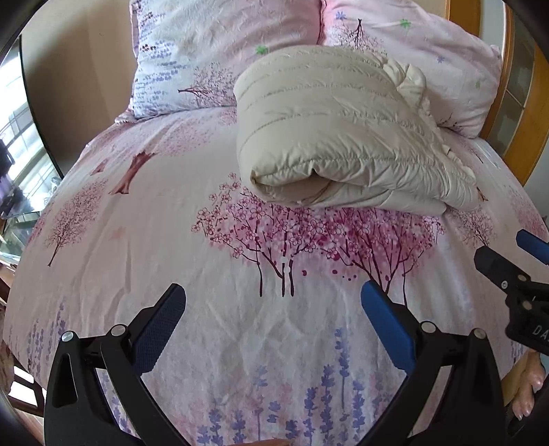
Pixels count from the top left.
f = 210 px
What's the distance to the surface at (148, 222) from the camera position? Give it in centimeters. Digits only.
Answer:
18.6
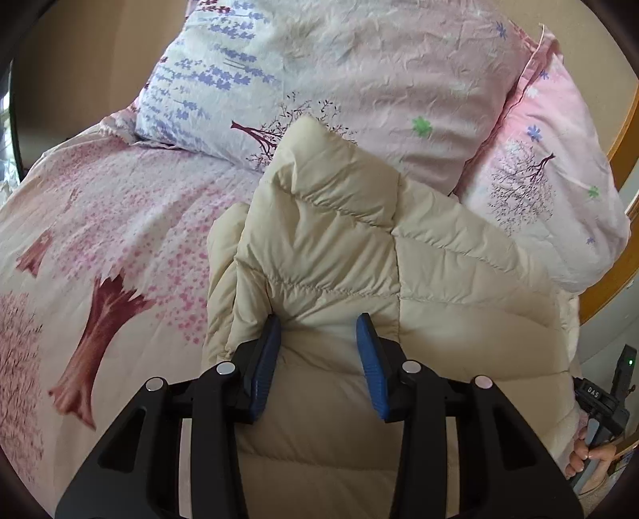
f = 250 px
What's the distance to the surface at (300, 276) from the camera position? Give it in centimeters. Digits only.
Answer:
11.6
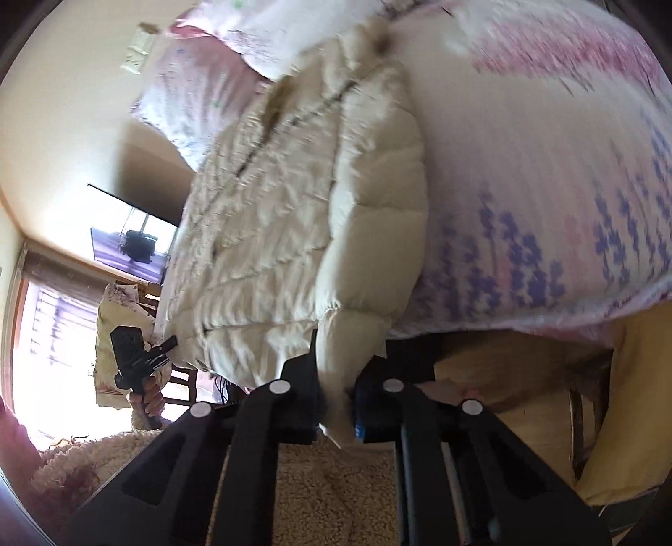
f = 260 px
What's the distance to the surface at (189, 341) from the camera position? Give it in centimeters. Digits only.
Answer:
32.9
